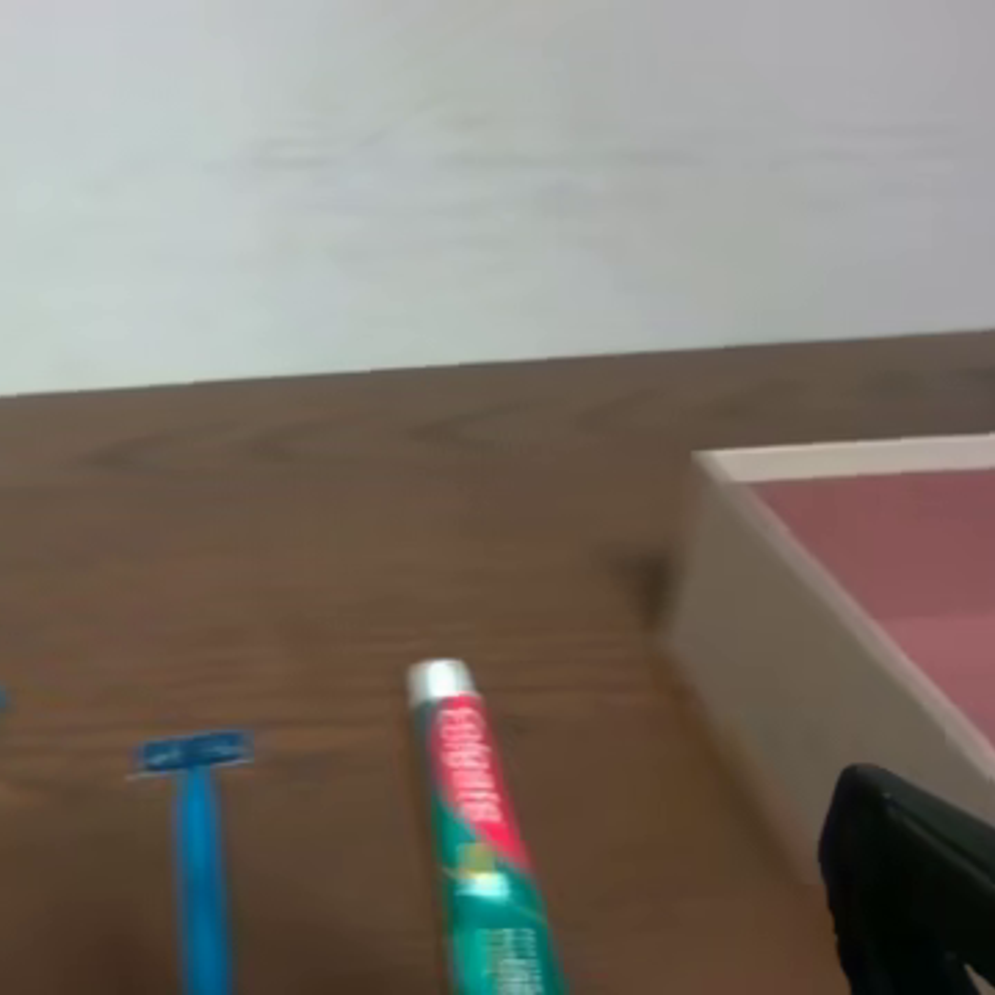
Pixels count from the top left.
Q1. Along the gripper's pointing direction, would the red-and-teal toothpaste tube located at (501, 943) lie beyond a 5 centimetres advance? (Y/N)
A1. Y

Q2. Along the gripper's pointing direction, would the blue razor located at (183, 758) lie beyond a 40 centimetres advance? (Y/N)
A2. N

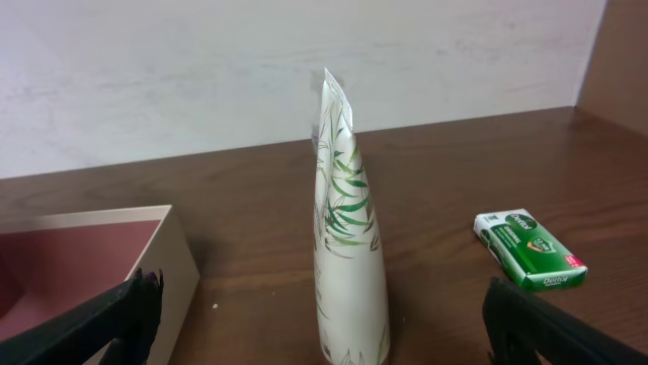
Q3. Along the gripper's pointing direction, would the leaf-print tube located at (349, 268) lie beyond a 10 centimetres advance? (Y/N)
A3. N

Q4. Along the gripper's pointing direction, would the small green box located at (541, 265) lie beyond a 30 centimetres advance? (Y/N)
A4. N

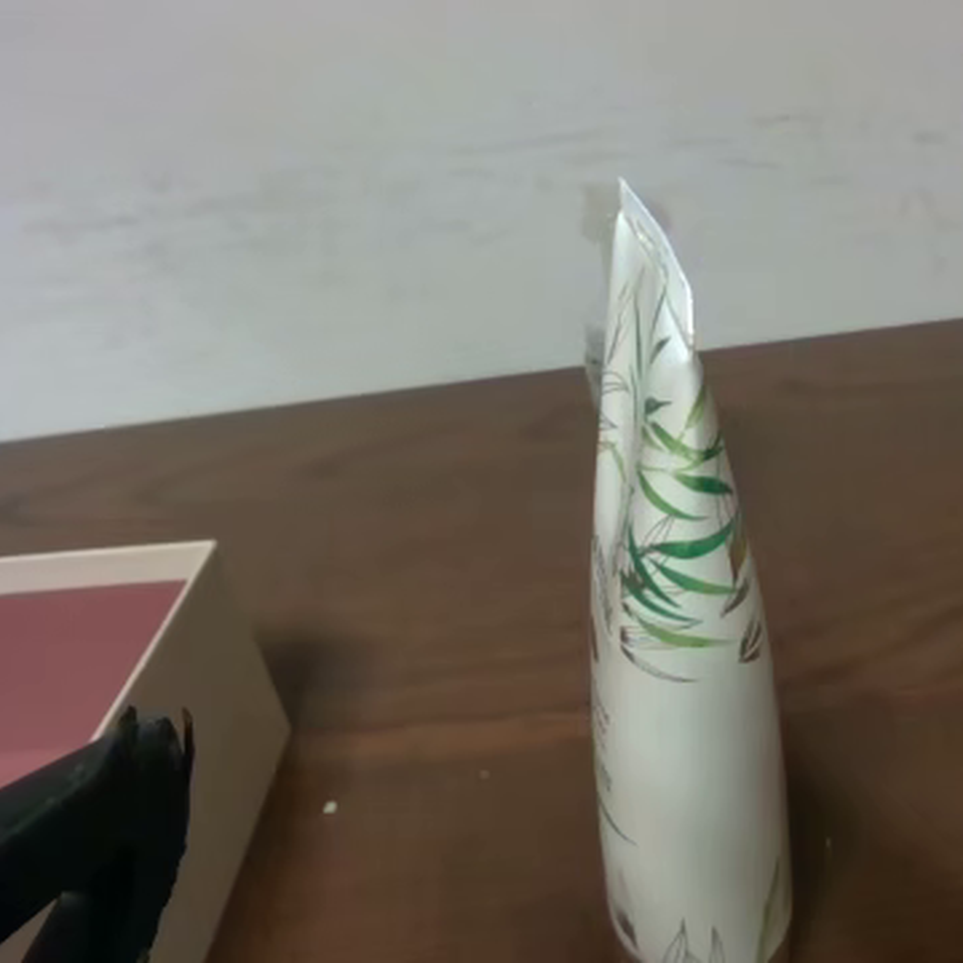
Q5. Along the gripper's pointing direction, would the leaf-print tube located at (686, 734) lie beyond a 10 centimetres advance? (Y/N)
A5. N

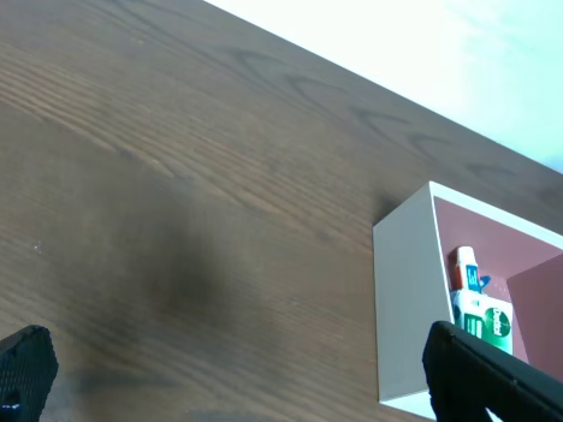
Q6. Along the gripper's pointing direction, would the green Dettol box located at (483, 313) lie beyond a 52 centimetres advance? (Y/N)
A6. N

